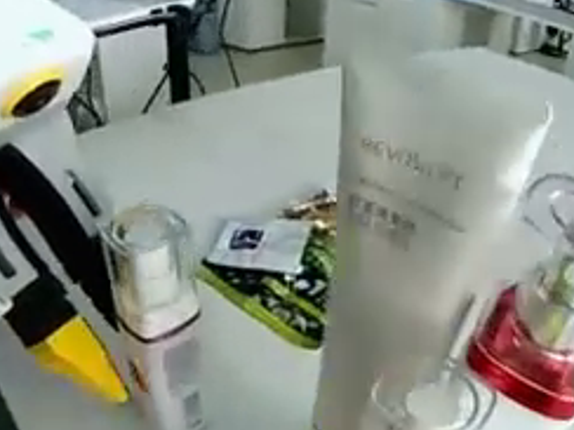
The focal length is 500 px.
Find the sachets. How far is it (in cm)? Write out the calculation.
Position in the image: (271, 261)
Endpoints: (210, 246), (304, 246)
Span in pixels = 304 - 210 = 94 px
Actual span: about 6.8 cm
Depth = focal length * actual span / span in pixels = 500 * 6.8 / 94 = 36.2 cm
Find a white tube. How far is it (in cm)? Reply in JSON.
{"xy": [417, 257], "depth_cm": 12.9}
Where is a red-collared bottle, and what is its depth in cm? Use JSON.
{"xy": [561, 316], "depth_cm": 10.1}
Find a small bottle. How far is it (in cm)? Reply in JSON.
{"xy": [156, 316], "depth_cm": 17.2}
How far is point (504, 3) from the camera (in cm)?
209.9
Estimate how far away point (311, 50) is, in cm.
346.8
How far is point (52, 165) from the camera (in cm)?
21.0
